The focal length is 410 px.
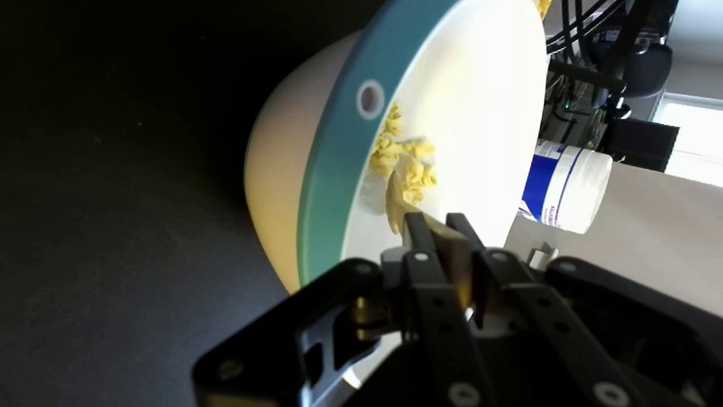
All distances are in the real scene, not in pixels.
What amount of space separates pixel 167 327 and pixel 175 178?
111 mm

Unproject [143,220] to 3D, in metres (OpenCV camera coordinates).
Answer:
(-0.140, 0.010, 0.263)

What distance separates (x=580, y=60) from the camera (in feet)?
4.04

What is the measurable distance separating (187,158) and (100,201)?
58 mm

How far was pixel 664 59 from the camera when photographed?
313.7 cm

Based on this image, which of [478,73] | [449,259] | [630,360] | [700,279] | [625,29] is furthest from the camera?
[625,29]

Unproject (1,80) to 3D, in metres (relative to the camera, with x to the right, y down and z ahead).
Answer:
(-0.165, -0.056, 0.189)

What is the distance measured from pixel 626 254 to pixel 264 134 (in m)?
1.05

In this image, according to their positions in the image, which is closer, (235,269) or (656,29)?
(235,269)

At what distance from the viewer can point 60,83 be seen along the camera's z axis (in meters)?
0.21

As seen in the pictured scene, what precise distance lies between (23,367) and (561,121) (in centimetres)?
411.2

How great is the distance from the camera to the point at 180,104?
0.858ft

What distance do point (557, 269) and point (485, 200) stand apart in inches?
10.87

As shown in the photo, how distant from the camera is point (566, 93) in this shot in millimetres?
3617

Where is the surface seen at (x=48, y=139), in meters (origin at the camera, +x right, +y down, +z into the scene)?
(-0.160, -0.033, 0.210)

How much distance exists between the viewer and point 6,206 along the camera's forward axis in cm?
20.4

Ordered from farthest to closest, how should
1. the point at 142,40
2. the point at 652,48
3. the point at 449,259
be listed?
the point at 652,48 > the point at 142,40 > the point at 449,259

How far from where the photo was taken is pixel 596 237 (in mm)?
1059

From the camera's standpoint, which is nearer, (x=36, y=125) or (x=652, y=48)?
(x=36, y=125)

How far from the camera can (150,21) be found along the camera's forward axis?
0.764 ft

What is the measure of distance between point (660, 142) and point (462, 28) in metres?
4.15

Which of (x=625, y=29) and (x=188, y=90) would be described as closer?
(x=188, y=90)

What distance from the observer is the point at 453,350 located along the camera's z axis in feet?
0.26
